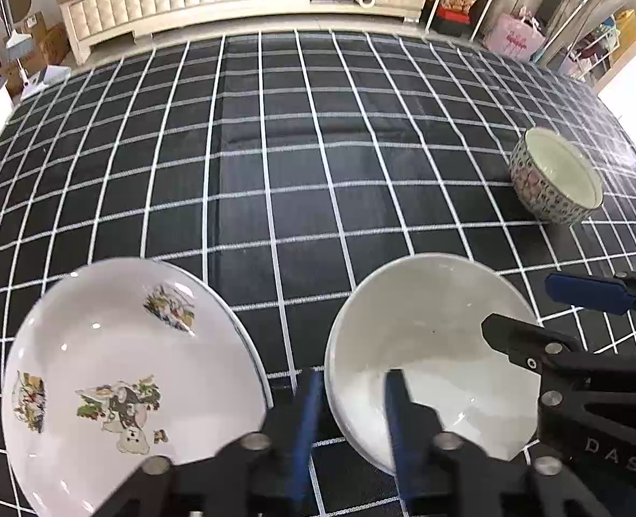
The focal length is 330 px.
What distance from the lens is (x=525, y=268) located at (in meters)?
0.25

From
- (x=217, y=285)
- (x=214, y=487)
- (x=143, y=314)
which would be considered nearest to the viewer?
(x=214, y=487)

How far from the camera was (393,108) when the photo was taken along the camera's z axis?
1.077 feet

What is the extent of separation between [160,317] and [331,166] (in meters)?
0.18

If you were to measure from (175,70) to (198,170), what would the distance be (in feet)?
0.64

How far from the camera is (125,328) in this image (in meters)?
0.18

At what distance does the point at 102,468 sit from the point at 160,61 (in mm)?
451

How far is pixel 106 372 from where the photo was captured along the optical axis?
0.570 feet

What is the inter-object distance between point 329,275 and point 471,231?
0.433 ft

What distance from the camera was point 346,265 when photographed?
9.33 inches

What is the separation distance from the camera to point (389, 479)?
0.17 meters

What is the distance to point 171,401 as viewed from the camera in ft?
0.56

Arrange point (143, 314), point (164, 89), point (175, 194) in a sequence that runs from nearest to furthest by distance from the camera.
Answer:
point (143, 314)
point (175, 194)
point (164, 89)

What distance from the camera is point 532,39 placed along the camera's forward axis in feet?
3.99

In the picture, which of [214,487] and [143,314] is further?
[143,314]

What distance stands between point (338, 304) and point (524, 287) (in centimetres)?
16.2

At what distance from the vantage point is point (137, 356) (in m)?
0.18

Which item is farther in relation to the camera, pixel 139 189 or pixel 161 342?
pixel 139 189

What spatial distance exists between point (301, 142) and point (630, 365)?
286 millimetres

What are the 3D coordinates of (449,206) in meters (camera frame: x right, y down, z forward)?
(0.113, -0.047, 0.272)

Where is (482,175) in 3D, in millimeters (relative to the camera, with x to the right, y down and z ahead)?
(162, -87, 296)

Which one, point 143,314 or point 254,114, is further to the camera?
point 254,114

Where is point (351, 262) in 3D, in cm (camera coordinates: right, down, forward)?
(2.4, 0.2, 23.8)
